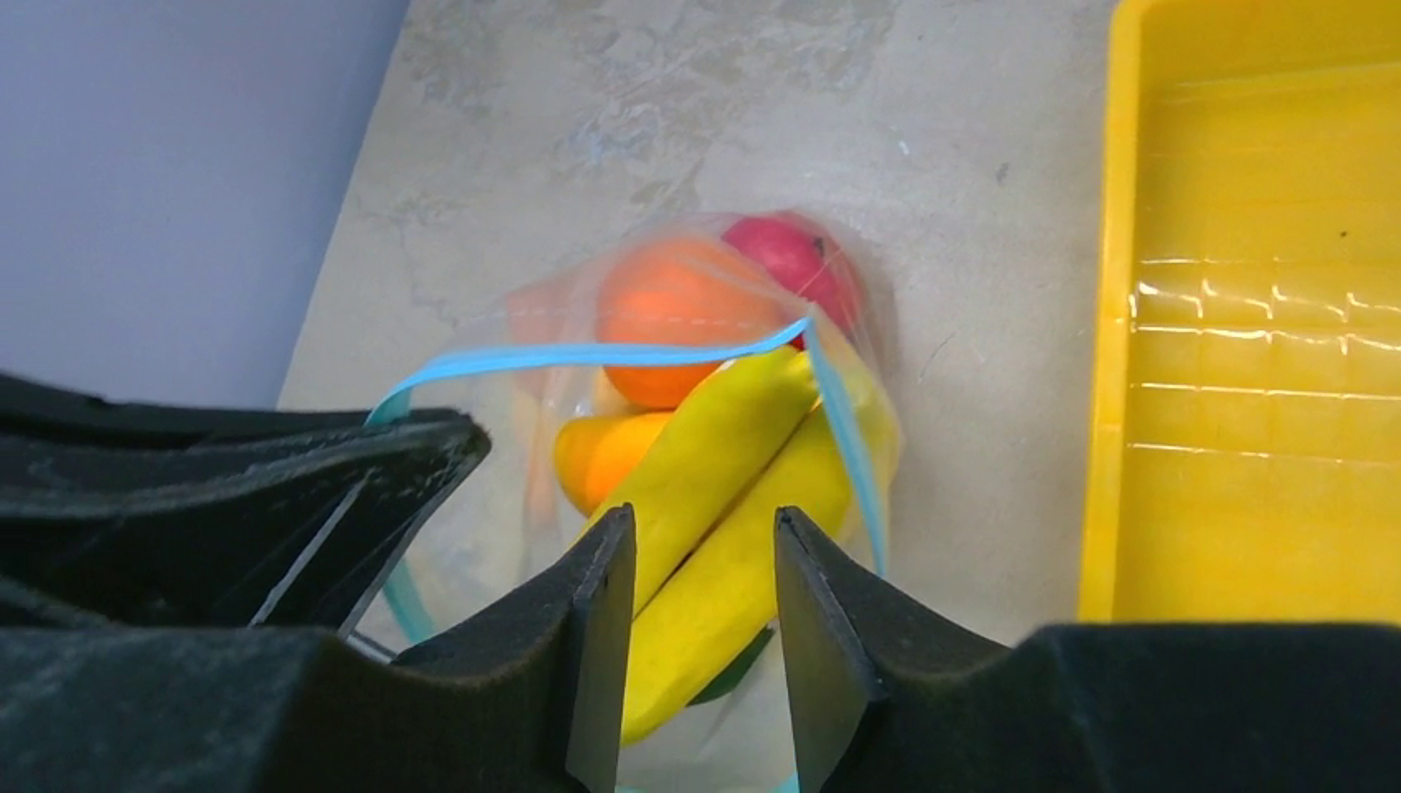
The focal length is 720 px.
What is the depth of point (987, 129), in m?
0.369
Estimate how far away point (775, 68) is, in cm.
42.3
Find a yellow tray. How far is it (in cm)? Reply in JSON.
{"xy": [1243, 503], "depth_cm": 30.0}
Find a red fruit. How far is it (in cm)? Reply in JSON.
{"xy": [790, 246], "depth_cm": 32.1}
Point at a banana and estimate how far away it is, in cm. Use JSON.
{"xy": [727, 430], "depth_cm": 22.2}
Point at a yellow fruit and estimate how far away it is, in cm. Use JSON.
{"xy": [600, 445], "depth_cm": 29.8}
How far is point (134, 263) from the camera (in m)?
0.469
